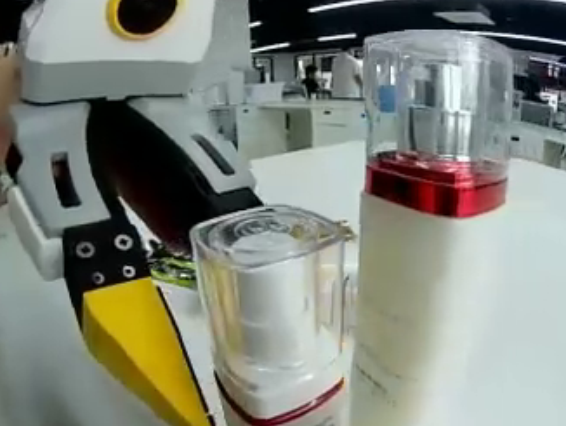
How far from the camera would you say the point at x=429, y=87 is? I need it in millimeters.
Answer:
90 mm.
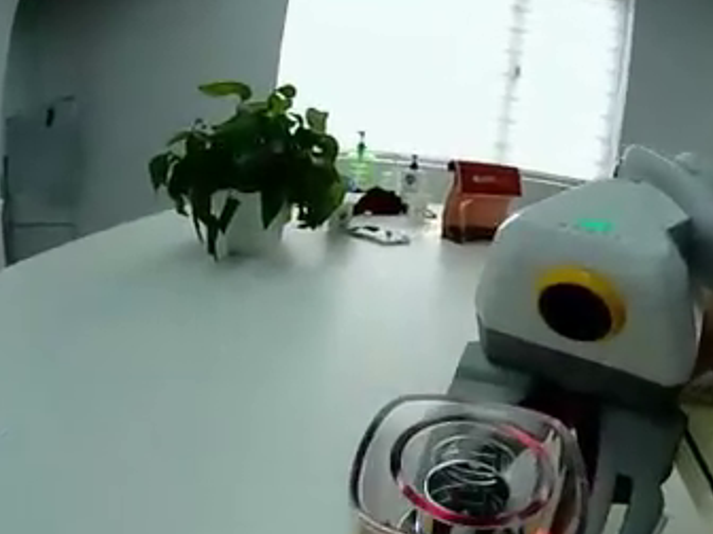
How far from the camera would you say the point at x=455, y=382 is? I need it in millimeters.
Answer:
163 mm.
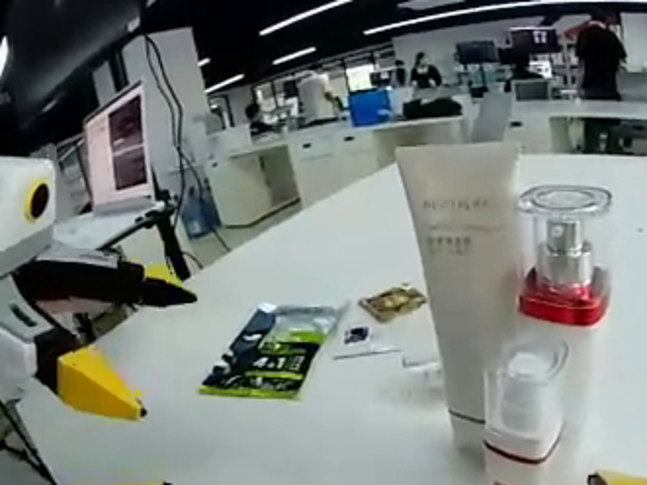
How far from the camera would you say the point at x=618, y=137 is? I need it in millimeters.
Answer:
2550 mm.
